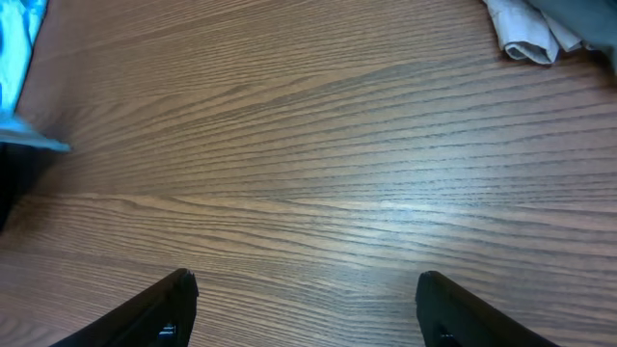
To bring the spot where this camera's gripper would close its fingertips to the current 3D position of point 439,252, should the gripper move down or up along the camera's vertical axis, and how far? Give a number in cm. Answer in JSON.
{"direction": "down", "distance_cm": 2.5}

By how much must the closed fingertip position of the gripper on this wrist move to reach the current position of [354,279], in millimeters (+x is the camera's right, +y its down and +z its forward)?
(40, 52, 158)

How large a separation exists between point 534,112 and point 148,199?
0.37 metres

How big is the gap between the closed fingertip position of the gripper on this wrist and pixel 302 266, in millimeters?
182

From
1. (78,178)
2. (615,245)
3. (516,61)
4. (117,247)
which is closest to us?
(615,245)

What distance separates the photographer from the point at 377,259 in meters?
0.25

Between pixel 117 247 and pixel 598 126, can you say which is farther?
pixel 117 247

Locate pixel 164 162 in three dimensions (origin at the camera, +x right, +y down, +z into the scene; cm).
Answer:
(-15.9, -1.1, 35.2)

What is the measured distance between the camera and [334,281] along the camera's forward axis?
0.26 m

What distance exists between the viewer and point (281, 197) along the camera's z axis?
29.0 centimetres

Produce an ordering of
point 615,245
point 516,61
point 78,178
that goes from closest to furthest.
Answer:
1. point 615,245
2. point 516,61
3. point 78,178

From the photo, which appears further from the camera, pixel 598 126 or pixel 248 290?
pixel 248 290

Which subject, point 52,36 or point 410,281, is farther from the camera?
point 52,36

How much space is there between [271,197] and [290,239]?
0.04 m

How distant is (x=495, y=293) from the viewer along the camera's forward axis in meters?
0.22

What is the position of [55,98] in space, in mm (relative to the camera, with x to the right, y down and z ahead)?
(-368, -108, 455)

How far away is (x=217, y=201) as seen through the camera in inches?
12.42

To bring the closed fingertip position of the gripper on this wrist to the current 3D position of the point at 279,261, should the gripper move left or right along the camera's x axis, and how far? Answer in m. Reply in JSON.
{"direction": "left", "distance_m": 0.024}

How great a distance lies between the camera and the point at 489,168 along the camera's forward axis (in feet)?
0.76

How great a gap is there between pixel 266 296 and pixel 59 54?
1.602 feet

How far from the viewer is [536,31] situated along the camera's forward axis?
21.2 cm

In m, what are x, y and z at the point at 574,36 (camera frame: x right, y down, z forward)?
(0.175, -0.089, 0.202)

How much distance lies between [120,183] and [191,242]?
13.1 cm

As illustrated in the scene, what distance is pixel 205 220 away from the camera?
317 mm

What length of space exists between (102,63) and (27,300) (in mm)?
325

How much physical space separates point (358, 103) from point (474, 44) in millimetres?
103

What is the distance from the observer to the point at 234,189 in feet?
1.02
